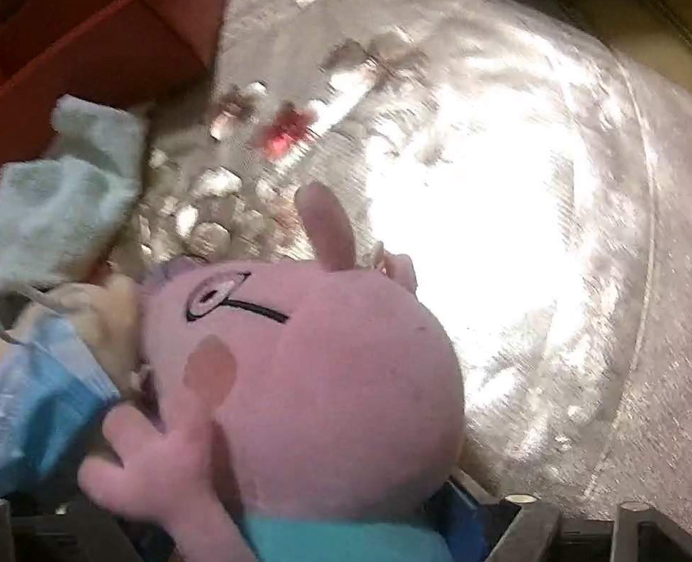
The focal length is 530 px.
What is the true 3D distance from the pink plush pig at column 306, row 378 to the point at column 688, row 203? [cm] Digits only. Answer: 15.6
What's the depth to the pink plush pig at column 306, row 378? [cm] Digits only. Answer: 9.5
Please report the distance between the lens and the point at column 688, row 203. [cm] Digits only. Answer: 16.3
For the point at column 34, row 391 and the point at column 645, row 6, whose distance to the camera is larger? Answer: point at column 645, row 6
From the camera's point of view, which is nearer: the point at column 62, row 344 or the point at column 188, row 25? Answer: point at column 62, row 344
Does the point at column 516, row 127 lie beyond 11cm of the camera? Return a boolean. Answer: True
Please tell me the depth of the point at column 93, row 377 as seen from the camera. [cm] Digits only. Answer: 15.2
